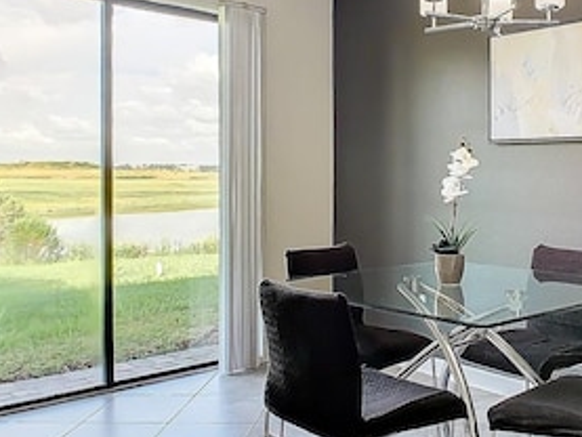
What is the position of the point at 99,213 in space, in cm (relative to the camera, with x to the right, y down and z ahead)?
(-107, -4, 416)

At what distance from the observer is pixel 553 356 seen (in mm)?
2605

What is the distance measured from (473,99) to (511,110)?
0.33 metres

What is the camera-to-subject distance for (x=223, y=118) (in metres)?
4.37

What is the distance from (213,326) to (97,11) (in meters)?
2.07

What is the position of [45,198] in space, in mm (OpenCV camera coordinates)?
(-1306, -121, 3992)

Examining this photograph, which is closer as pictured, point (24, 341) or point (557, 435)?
point (557, 435)

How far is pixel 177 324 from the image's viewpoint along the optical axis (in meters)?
4.55

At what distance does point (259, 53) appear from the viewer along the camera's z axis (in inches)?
176

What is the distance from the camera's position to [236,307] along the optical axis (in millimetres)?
4426

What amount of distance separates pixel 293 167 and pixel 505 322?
2.95 meters

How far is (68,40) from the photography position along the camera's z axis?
4.02m

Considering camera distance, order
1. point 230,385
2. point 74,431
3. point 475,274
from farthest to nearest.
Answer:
point 230,385 > point 74,431 > point 475,274

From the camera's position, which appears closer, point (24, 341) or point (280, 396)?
point (280, 396)

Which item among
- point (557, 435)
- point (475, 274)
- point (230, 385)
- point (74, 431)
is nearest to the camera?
point (557, 435)

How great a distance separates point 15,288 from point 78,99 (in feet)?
3.54

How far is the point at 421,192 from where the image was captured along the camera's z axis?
171 inches

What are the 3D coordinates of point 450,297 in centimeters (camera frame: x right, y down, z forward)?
(57, 28, 238)

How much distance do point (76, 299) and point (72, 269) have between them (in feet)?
0.56

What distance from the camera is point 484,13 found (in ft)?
7.90

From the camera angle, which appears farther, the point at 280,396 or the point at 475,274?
the point at 475,274

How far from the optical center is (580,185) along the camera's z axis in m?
3.38

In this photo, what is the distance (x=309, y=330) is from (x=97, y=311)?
253 cm
